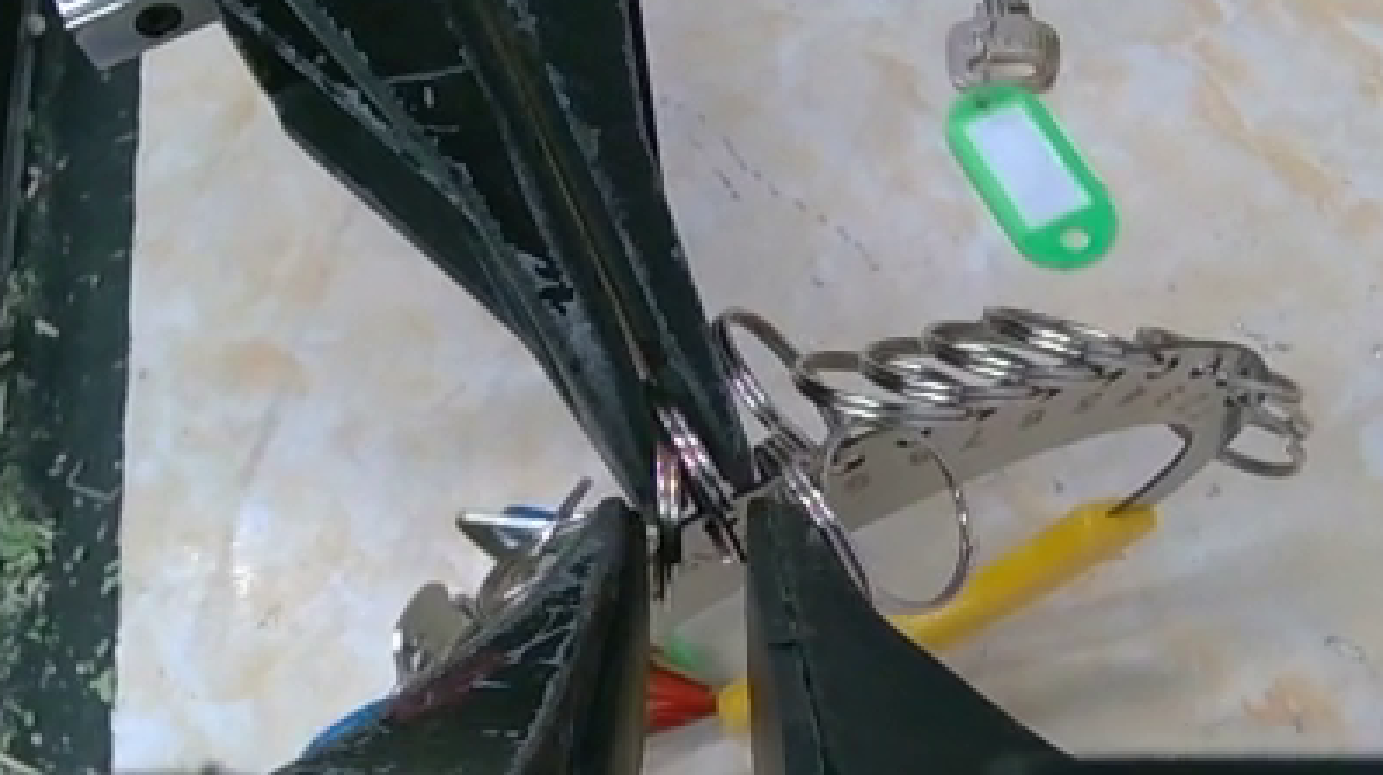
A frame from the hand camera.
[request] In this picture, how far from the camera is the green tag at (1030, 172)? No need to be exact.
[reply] 29 cm
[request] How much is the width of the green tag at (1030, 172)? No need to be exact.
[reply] 2 cm
